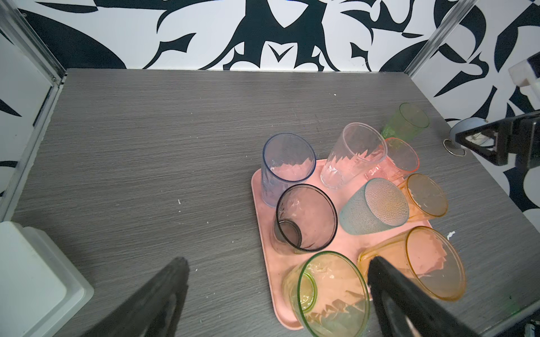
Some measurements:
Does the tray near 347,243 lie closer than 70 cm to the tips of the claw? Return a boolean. True
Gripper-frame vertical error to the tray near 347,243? 22.2 cm down
